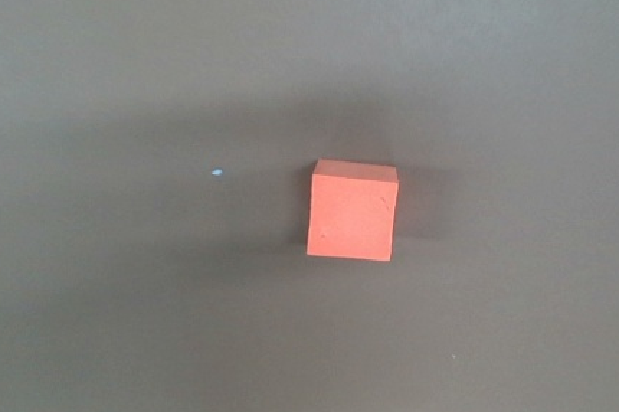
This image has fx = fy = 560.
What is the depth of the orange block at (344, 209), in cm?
40.4
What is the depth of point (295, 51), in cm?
42.4
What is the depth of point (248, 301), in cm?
49.5
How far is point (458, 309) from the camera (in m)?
0.50
